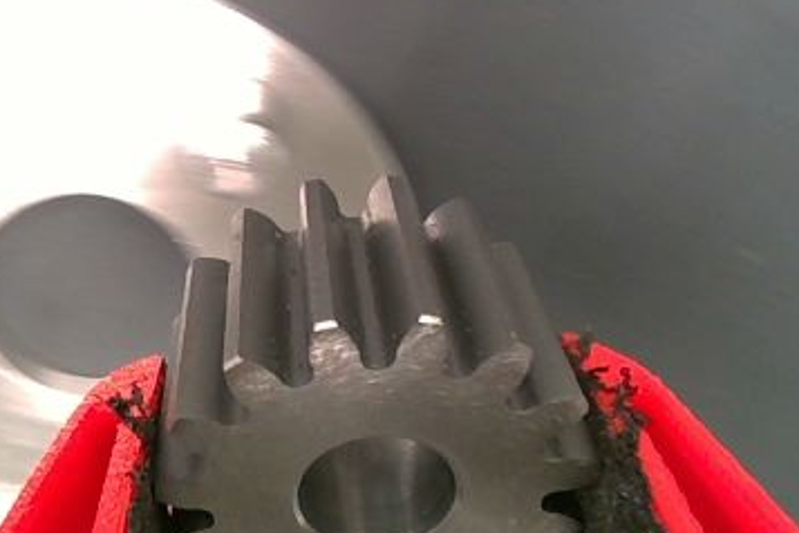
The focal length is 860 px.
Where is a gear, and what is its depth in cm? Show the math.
Pixel: (372, 422)
Edges: (166, 406), (585, 406)
Apparent span = 585 - 166 = 419 px
True span: about 3.7 cm
Depth = focal length * true span / apparent span = 860 * 3.7 / 419 = 7.6 cm
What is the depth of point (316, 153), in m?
0.171
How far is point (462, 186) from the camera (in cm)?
17.8
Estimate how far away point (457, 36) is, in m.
0.166
